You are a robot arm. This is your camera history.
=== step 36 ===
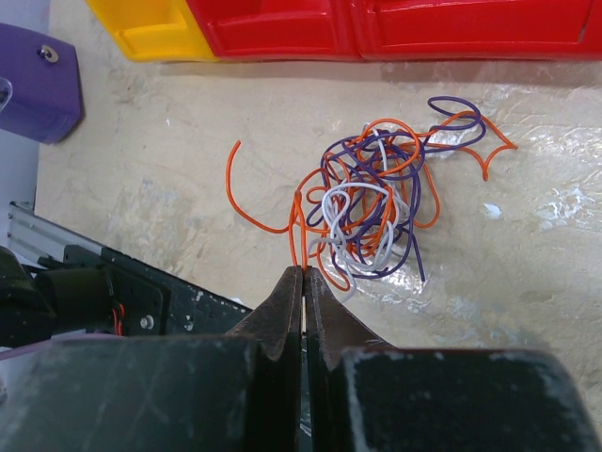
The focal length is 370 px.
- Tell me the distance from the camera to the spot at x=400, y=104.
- Roughly 22.9 cm from the viewpoint.
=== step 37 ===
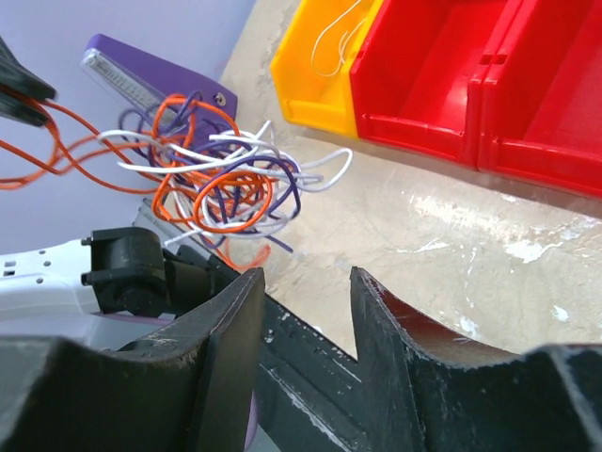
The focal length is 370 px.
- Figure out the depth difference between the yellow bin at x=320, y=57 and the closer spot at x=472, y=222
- Roughly 12.9 cm farther from the camera.
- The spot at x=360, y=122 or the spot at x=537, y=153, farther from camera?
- The more distant is the spot at x=360, y=122.
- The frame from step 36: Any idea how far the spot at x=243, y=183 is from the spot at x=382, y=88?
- Approximately 13.1 cm.
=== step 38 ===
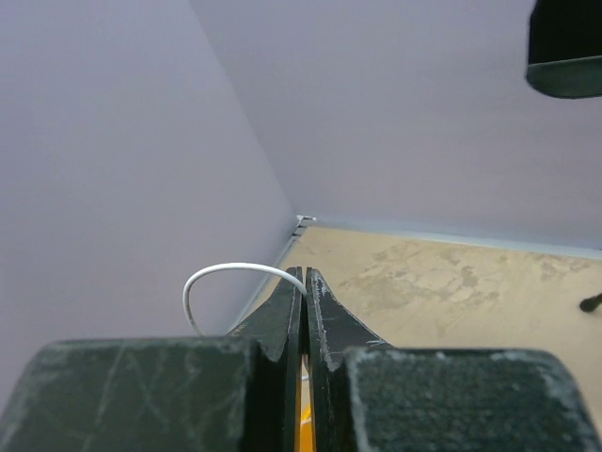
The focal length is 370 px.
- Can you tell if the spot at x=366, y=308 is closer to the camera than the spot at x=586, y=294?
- No.
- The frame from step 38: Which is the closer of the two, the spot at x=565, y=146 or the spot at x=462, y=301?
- Going with the spot at x=565, y=146.
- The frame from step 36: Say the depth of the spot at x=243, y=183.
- Its depth is about 30.2 cm.
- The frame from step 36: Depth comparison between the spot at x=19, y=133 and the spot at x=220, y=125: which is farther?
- The spot at x=19, y=133 is farther.
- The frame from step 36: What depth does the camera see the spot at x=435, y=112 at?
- Somewhere near 21.7 cm.
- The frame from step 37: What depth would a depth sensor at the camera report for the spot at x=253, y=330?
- That's 12.5 cm.
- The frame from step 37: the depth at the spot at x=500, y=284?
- About 27.0 cm from the camera.
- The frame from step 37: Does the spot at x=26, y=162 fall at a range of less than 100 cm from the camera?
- Yes.
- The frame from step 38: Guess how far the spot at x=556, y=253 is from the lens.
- Its depth is about 62.6 cm.
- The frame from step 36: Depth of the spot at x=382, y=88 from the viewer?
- Approximately 23.5 cm.
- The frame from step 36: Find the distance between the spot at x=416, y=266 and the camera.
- Roughly 22.5 cm from the viewpoint.
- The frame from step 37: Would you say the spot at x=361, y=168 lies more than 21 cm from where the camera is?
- Yes.
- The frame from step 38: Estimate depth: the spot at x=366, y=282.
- The spot at x=366, y=282 sits about 73.5 cm away.
